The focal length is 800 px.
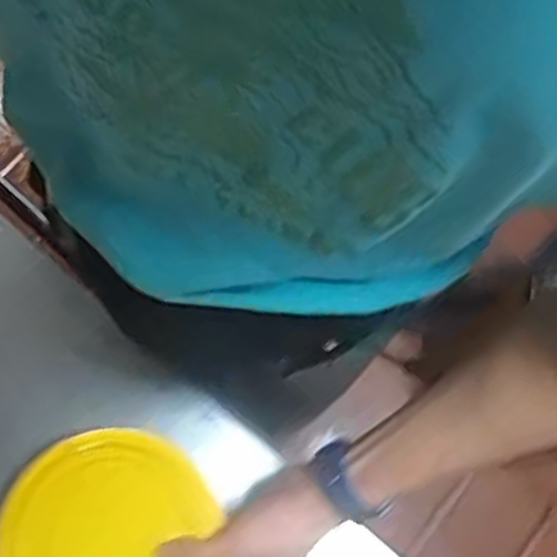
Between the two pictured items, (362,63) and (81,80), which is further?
(81,80)

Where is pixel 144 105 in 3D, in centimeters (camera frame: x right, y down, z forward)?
(-6.2, -8.0, 36.3)

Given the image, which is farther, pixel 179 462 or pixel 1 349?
pixel 1 349

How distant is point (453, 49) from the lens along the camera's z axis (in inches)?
10.40

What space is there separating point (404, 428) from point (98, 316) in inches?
11.66

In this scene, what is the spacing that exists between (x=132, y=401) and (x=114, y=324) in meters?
0.069

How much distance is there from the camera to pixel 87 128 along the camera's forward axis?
0.416 m

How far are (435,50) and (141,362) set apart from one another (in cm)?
48.5

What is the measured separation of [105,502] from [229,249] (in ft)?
0.821

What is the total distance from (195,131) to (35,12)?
3.58 inches

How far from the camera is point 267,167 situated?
37.1 cm

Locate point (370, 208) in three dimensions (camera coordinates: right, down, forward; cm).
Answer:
(4.0, -3.1, 35.9)

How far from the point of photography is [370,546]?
2.245 feet

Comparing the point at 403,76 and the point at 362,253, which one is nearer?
the point at 403,76

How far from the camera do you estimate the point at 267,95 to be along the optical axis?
32.5cm

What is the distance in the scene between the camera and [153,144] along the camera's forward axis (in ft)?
1.291

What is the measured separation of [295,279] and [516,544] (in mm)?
1205

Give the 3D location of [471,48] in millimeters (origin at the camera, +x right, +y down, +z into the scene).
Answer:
(62, -75, 262)

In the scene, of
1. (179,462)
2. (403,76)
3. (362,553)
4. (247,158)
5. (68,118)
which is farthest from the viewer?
(362,553)

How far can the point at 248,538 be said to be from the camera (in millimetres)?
563

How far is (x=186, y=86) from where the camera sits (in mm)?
337

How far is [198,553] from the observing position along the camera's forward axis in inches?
22.60

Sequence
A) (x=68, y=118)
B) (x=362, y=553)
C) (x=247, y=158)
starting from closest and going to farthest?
(x=247, y=158) → (x=68, y=118) → (x=362, y=553)
